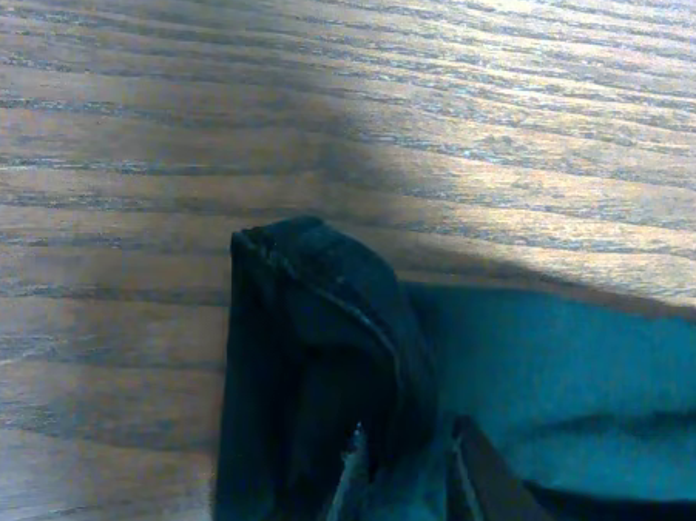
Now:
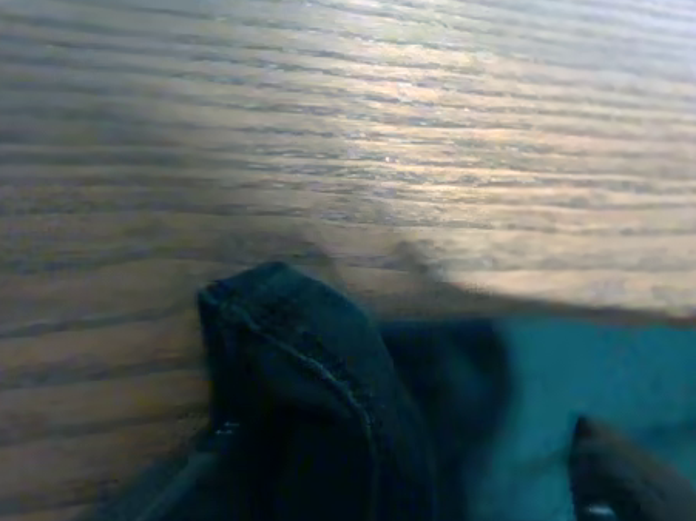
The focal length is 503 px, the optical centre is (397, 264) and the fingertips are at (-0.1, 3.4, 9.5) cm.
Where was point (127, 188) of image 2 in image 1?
[262, 67]
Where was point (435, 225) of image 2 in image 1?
[519, 127]
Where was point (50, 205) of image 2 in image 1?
[204, 75]
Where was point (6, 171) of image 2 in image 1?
[173, 46]
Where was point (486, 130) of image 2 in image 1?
[575, 44]
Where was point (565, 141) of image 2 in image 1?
[653, 61]
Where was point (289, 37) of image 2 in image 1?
out of view
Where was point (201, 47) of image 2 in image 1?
out of view
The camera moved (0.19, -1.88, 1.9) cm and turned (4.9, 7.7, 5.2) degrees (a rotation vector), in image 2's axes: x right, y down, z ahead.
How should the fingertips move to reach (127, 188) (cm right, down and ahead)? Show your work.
Match in image 1: (262, 67)
Lens distortion: small
With the camera's turn undone = (262, 67) rotated by (-4.9, -7.7, -5.2) degrees = (175, 123)
Shift in y = 123 − 188 = -65 px
Pixels from centre = 123 − 264 = -141 px
Depth = (focal length × move down − pixels from centre × move ahead) / shift = (503 × (-1.88) − (-141) × 1.9) / (-65) = (-945.64 − (-267.9)) / (-65) = -677.74 / (-65) = 10.4 cm
Right of the camera = (x − centre x) × depth / focal length = (127 − 397) × 10.4 / 503 = -5.6 cm
Down from the camera = (y − centre y) × depth / focal length = (188 − 264) × 10.4 / 503 = -1.6 cm
Offset = (right, down, depth) − fingertips = (-5.6, -1.6, 10.4) − (-0.1, 3.4, 9.5) = (-5.5, -5.0, 0.9) cm
Would closing now pinch that exact spot? no
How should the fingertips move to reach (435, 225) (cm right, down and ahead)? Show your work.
Match in image 1: (519, 127)
Lens distortion: small
With the camera's turn undone = (519, 127) rotated by (-4.9, -7.7, -5.2) degrees = (437, 168)
Shift in y = 168 − 225 = -57 px
Pixels from centre = 168 − 264 = -96 px
Depth = (focal length × move down − pixels from centre × move ahead) / shift = (503 × (-1.88) − (-96) × 1.9) / (-57) = (-945.64 − (-182.4)) / (-57) = -763.24 / (-57) = 13.4 cm
Right of the camera = (x − centre x) × depth / focal length = (435 − 397) × 13.4 / 503 = 1.0 cm
Down from the camera = (y − centre y) × depth / focal length = (225 − 264) × 13.4 / 503 = -1.0 cm
Offset = (right, down, depth) − fingertips = (1.0, -1.0, 13.4) − (-0.1, 3.4, 9.5) = (1.1, -4.4, 3.9) cm
Would closing now pinch that exact spot? no
